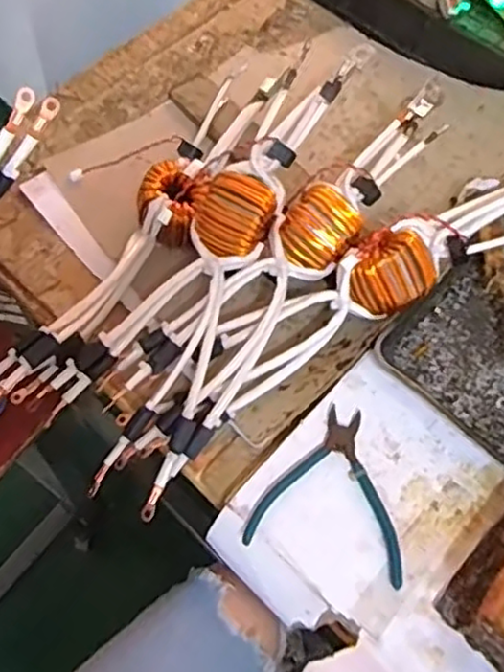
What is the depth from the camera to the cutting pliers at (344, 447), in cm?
55.8
